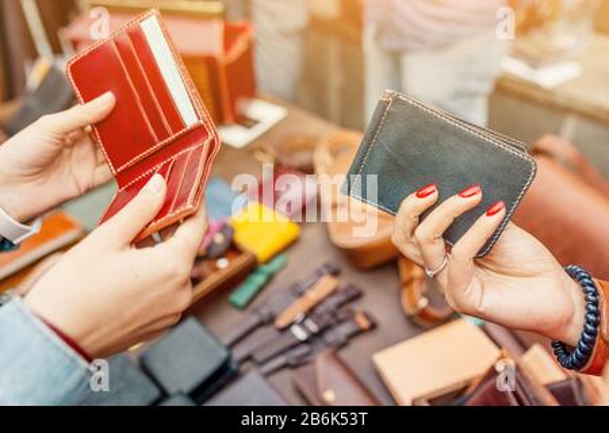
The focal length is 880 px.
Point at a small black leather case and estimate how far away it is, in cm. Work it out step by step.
Location: (437, 161)
Endpoints: (362, 145), (529, 184)
Apparent size = sqrt((529 - 362)^2 + (184 - 145)^2) = 171 px
Physical size ≈ 10.6 cm
Depth = focal length * physical size / apparent size = 880 * 10.6 / 171 = 54.5 cm
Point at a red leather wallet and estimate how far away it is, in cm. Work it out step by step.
Location: (149, 118)
Endpoints: (122, 29), (179, 221)
Apparent size = sqrt((179 - 122)^2 + (221 - 29)^2) = 200 px
Physical size ≈ 13.5 cm
Depth = focal length * physical size / apparent size = 880 * 13.5 / 200 = 59.4 cm
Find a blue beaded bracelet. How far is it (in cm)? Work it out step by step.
Location: (589, 325)
Endpoints: (574, 368), (589, 274)
Apparent size = sqrt((589 - 574)^2 + (368 - 274)^2) = 95 px
Physical size ≈ 6.1 cm
Depth = focal length * physical size / apparent size = 880 * 6.1 / 95 = 56.5 cm
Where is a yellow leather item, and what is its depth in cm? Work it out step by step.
Location: (263, 232)
Endpoints: (232, 222), (295, 240)
Apparent size = sqrt((295 - 232)^2 + (240 - 222)^2) = 66 px
Physical size ≈ 6.5 cm
Depth = focal length * physical size / apparent size = 880 * 6.5 / 66 = 86.7 cm
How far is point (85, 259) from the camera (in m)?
0.545
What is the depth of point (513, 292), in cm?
57.9
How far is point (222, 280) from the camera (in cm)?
80.5
